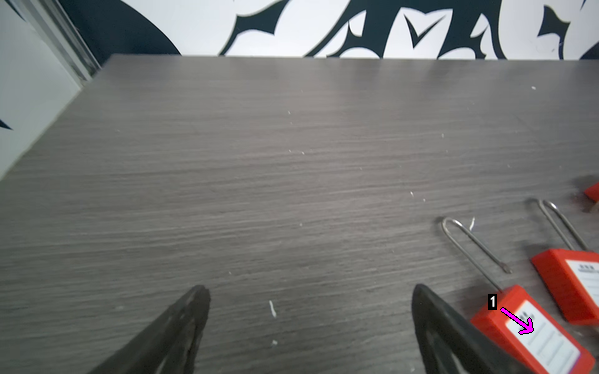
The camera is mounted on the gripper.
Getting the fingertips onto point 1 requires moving 0.139 m to the right, 0.049 m down and 0.013 m forward.
